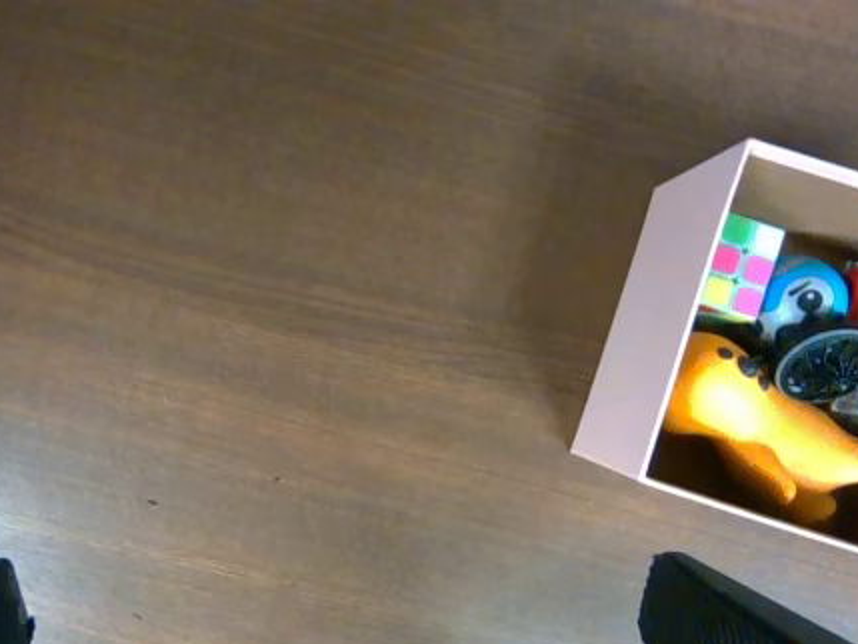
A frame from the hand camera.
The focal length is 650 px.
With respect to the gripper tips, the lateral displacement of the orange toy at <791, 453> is 25.5cm right.
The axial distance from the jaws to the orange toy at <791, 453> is 23.6cm.
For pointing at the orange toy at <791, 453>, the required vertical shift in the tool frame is down.
